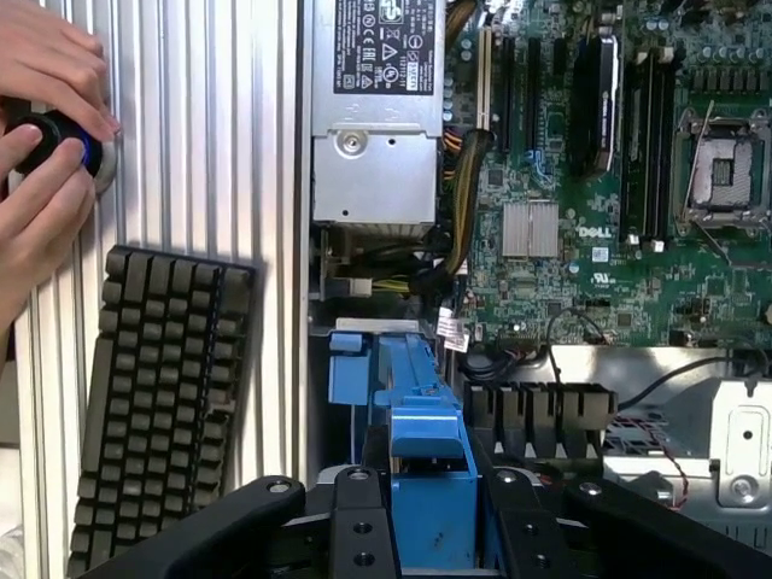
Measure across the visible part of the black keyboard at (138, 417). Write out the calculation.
Real size ≈ 12.2 cm
Opposite edges: (88, 410), (230, 430)
Size in the image = √((230 − 88)² + (430 − 410)²) = 143 px
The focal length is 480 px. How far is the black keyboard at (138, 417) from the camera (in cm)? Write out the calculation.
Distance = focal length × real size ÷ size in the image = 480 × 12.2 ÷ 143 = 41.0 cm
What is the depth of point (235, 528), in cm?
8.7
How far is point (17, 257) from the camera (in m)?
0.361
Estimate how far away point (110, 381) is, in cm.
39.4
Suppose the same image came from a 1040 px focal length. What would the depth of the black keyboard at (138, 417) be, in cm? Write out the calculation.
Distance = focal length × real size ÷ size in the image = 1040 × 12.2 ÷ 143 = 88.7 cm
